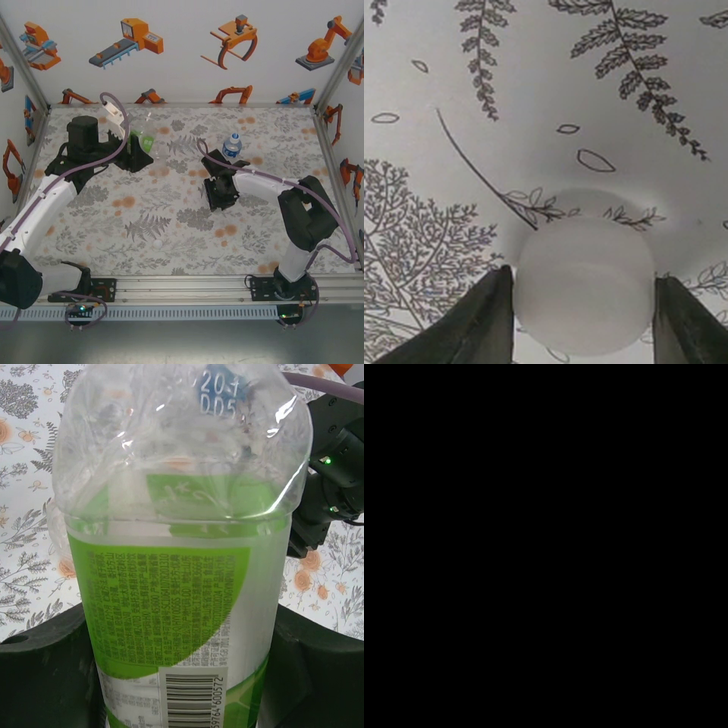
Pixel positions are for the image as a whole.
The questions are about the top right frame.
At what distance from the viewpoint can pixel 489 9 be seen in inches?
4.82

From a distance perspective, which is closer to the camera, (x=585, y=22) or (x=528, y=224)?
(x=585, y=22)

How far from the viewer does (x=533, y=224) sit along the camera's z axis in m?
0.15

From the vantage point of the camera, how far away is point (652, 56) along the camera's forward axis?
0.12 meters

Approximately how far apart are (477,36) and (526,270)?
0.05 metres

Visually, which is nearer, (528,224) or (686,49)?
(686,49)

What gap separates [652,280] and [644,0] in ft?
0.20

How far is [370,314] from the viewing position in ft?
0.56

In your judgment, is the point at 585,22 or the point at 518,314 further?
the point at 518,314

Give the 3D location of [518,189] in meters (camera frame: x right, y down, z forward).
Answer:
(-0.006, 0.002, 0.144)

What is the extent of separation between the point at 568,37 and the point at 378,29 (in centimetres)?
3.6

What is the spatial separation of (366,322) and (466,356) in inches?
3.44

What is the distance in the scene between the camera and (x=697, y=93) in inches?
4.97

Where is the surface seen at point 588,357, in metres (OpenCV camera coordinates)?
(0.011, 0.046, 0.171)

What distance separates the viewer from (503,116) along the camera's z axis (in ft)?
0.44

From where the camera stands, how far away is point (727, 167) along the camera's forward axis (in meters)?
0.13

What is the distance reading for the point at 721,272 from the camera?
15.0cm

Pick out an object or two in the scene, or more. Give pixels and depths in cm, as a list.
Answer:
- small white bottle cap [585,285]: 14.1 cm
